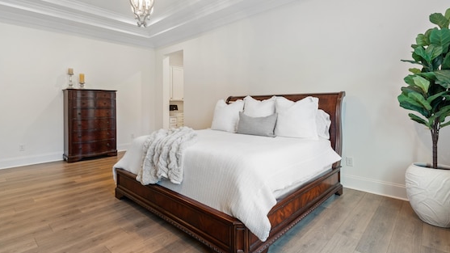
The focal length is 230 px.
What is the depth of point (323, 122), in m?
2.725
